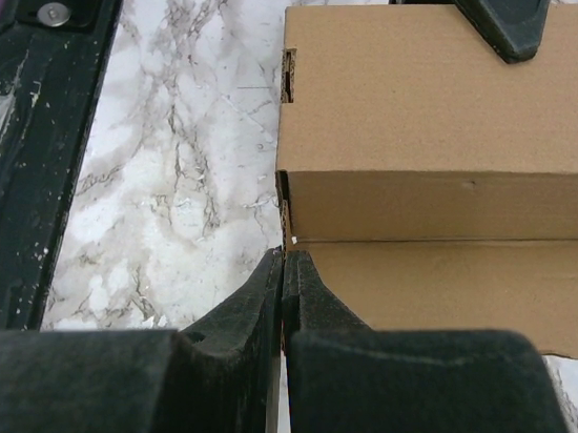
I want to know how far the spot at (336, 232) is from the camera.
16.3 centimetres

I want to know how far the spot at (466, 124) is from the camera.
14.0 centimetres

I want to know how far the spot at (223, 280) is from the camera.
32.0 centimetres

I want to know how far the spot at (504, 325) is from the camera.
15.1 centimetres

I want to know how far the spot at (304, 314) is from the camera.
8.6 centimetres

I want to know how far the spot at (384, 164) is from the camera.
13.4 centimetres

